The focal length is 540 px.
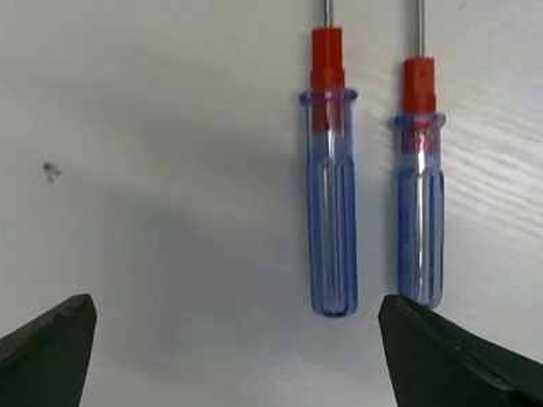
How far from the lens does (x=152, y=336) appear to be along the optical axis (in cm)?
25.5

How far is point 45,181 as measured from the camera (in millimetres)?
255

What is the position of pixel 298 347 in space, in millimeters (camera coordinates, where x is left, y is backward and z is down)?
(-12, -246, 66)

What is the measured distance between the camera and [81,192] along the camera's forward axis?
0.828ft

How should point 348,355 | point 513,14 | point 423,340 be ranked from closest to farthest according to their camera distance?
point 423,340 < point 513,14 < point 348,355

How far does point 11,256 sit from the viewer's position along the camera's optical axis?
261 millimetres

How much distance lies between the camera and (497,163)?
8.91 inches

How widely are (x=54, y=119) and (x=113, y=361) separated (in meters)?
0.120

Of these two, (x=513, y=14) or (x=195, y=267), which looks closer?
(x=513, y=14)

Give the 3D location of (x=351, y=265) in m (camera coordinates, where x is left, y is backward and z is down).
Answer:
(-0.033, -0.226, 0.026)

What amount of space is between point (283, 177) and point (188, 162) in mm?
44

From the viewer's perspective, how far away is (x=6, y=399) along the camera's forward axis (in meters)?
0.091

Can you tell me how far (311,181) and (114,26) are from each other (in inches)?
4.50

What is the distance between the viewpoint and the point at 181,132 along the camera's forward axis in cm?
24.3

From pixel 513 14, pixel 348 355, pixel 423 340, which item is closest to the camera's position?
pixel 423 340

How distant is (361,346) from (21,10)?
0.220 m

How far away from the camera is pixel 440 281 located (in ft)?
0.732

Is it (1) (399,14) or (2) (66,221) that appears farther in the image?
(2) (66,221)

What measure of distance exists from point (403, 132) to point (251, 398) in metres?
0.139

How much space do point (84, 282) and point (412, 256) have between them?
0.153 meters

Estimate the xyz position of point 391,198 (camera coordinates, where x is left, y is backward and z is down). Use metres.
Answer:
(-0.051, -0.234, -0.002)

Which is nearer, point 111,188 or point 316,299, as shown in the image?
point 316,299

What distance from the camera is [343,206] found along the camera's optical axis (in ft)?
0.729
